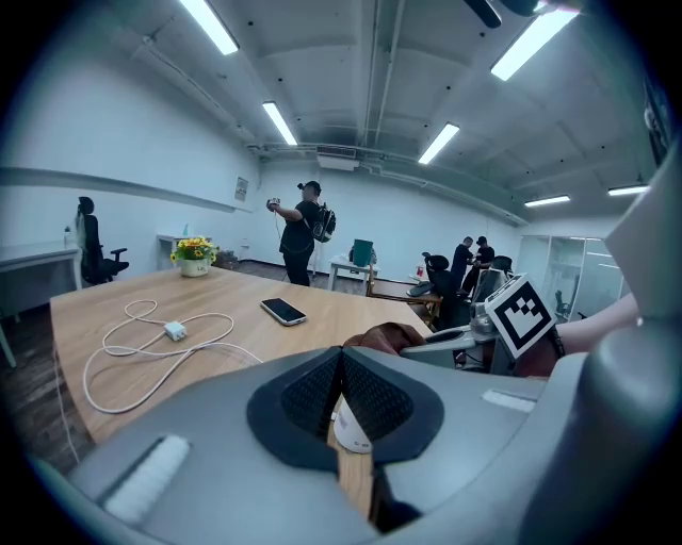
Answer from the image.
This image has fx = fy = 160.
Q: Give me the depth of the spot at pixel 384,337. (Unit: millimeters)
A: 207 mm.
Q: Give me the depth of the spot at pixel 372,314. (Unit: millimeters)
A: 563 mm.
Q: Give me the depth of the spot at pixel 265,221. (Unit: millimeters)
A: 4101 mm.
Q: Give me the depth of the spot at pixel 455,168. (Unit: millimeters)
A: 3216 mm.
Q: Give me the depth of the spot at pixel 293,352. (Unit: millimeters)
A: 306 mm.
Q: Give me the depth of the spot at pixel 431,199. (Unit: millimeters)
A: 3746 mm.
